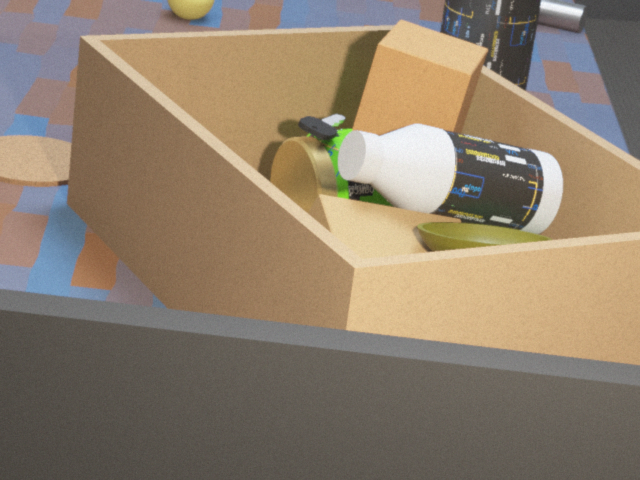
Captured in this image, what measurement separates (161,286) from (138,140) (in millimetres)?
93

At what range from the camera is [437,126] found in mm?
1262

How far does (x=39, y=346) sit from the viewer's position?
81.7cm

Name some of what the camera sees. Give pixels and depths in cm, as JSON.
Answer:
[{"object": "box", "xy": [419, 81], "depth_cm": 125.5}]

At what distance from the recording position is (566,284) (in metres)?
1.090

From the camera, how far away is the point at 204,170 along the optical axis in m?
1.165

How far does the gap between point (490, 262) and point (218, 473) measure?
271 millimetres

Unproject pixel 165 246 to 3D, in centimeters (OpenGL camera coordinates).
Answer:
(-9.5, -0.4, -122.3)

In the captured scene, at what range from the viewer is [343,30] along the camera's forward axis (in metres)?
1.405

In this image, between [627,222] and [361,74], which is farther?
[361,74]

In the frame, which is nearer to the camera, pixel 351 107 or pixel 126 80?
pixel 126 80

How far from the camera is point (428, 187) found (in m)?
1.190

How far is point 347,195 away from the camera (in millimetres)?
1299

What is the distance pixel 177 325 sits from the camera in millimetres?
818

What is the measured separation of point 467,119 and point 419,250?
0.218 metres

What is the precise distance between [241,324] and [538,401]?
12.7 cm

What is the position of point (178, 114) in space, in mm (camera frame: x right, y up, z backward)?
(-85, 75, -1199)

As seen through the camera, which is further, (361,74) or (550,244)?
(361,74)
